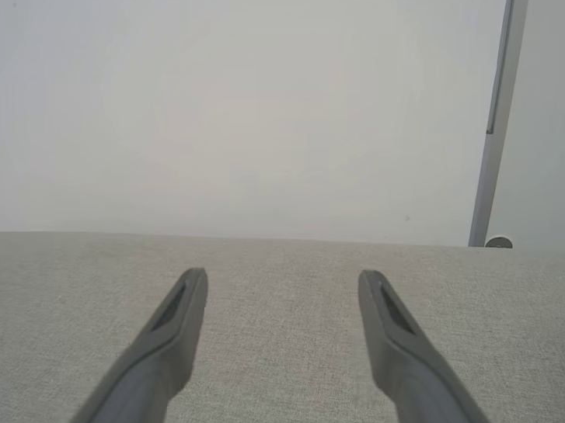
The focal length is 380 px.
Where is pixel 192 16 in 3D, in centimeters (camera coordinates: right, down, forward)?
(-13.4, -28.9, 56.2)

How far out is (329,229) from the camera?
2.212 ft

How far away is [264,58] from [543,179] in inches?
18.55

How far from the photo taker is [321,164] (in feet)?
2.060

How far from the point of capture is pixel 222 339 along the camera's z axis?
30.8 centimetres

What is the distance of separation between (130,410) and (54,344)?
0.311 meters

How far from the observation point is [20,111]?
0.652 m

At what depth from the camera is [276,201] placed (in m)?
0.667

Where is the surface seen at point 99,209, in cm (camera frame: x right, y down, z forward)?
(-34.5, -0.4, 71.3)

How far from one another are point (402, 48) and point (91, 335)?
525mm

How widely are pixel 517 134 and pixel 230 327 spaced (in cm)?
52.0

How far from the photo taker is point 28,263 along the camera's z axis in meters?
0.462

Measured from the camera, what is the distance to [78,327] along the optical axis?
332mm

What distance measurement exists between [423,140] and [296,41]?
0.245 m

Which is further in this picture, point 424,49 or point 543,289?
point 424,49

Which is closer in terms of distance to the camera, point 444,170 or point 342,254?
point 342,254

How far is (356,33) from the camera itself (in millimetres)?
544

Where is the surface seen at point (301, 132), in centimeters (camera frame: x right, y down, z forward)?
(3.0, -12.5, 61.0)

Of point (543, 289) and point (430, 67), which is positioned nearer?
point (543, 289)

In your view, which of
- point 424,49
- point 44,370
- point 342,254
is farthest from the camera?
point 424,49

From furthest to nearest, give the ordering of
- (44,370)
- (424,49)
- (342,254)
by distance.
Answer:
(424,49) → (342,254) → (44,370)

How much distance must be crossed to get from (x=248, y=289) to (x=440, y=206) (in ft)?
1.327

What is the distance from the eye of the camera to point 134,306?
1.166ft
